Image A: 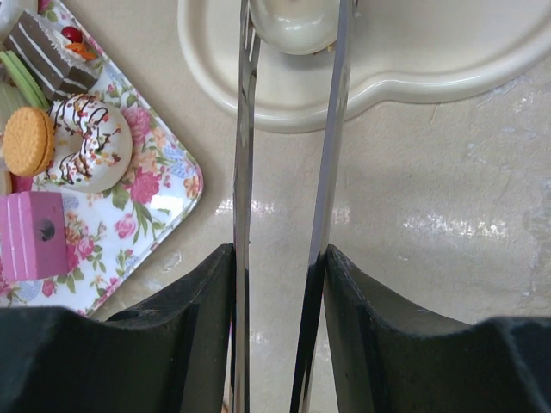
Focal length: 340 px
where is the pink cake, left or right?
Left
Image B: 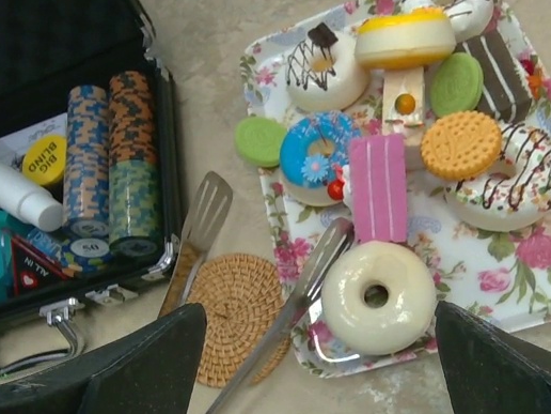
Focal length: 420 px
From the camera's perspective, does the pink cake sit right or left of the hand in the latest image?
Right
